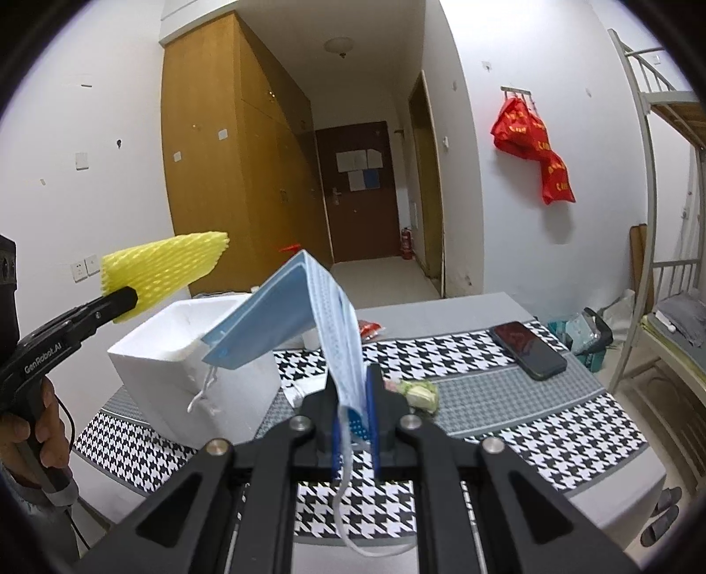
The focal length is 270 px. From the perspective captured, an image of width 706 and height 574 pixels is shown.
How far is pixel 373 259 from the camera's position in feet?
13.171

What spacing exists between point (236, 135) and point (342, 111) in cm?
273.2

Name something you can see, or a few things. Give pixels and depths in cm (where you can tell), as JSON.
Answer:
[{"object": "red packet", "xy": [368, 328], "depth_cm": 51.8}, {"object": "box", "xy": [186, 366], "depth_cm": 22.2}, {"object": "black-and-white houndstooth cloth", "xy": [552, 423], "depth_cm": 25.1}, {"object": "blue face mask", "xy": [304, 309]}, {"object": "black phone", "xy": [528, 349], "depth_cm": 38.4}]

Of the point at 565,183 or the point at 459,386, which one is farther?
the point at 565,183

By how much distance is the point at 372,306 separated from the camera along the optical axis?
2518 millimetres

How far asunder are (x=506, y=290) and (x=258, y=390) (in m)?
1.455

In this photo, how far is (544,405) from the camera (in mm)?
282

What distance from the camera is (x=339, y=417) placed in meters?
0.086

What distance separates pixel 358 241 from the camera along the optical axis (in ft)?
13.061

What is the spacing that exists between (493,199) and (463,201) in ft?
1.047

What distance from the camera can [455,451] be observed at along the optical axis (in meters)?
0.069

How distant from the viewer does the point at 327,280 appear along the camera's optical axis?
13.1 cm

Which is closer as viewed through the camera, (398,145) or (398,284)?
(398,284)

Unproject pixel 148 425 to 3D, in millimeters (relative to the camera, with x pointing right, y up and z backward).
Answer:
(-355, -216, -329)

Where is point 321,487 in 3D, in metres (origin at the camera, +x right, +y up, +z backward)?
(-0.035, -0.204, -0.243)

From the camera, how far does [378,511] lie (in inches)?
8.23

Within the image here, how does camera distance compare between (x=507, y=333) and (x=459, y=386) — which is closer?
(x=459, y=386)

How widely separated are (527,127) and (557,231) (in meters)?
0.635
